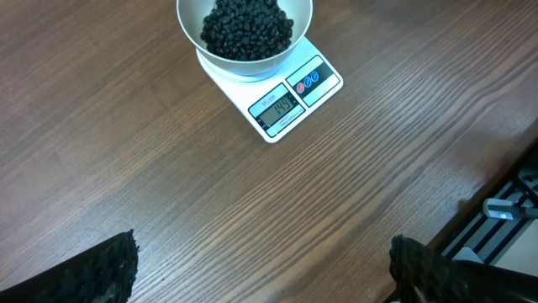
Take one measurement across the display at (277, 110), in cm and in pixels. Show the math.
Physical size ≈ 5.1 cm
Opposite edges: (263, 122), (290, 100)
Apparent size = √((290 - 263)² + (122 - 100)²) = 35 px
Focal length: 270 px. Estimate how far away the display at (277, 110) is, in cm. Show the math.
Depth = focal length × physical size / apparent size = 270 × 5.1 / 35 = 39.3 cm
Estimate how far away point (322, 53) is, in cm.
43.9
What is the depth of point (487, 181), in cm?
41.0
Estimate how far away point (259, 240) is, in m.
0.375
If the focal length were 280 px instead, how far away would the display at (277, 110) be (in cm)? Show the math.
Depth = focal length × physical size / apparent size = 280 × 5.1 / 35 = 40.8 cm
